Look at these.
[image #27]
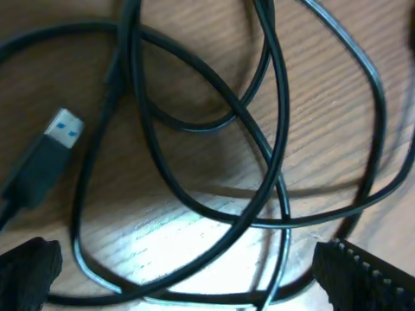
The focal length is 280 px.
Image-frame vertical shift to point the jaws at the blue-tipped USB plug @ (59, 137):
Up.
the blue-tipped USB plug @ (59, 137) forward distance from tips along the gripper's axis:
3.2cm.
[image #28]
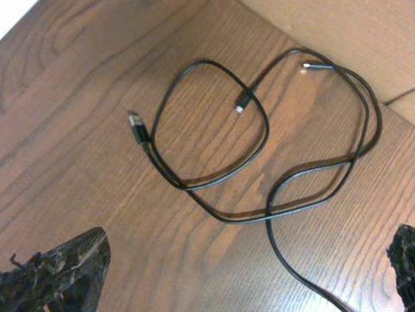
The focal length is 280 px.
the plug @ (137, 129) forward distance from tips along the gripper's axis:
22.6cm.
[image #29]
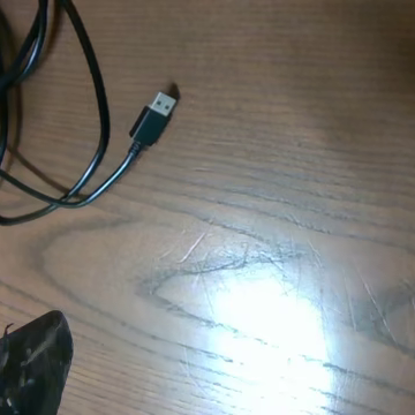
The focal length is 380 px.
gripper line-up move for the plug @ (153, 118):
Left 5.6cm, up 2.7cm.
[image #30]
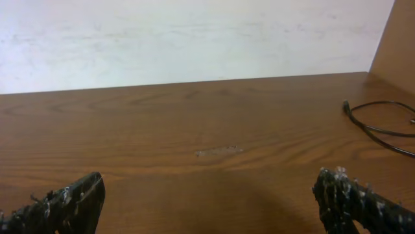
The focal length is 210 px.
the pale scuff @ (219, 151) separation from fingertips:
26.9cm.
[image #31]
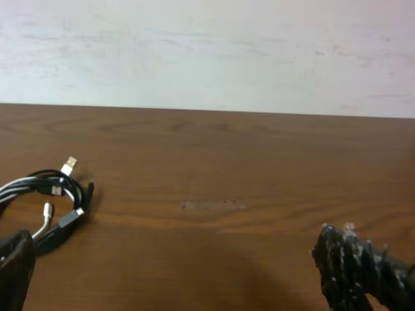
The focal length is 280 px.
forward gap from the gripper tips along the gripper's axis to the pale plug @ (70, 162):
26.9cm.
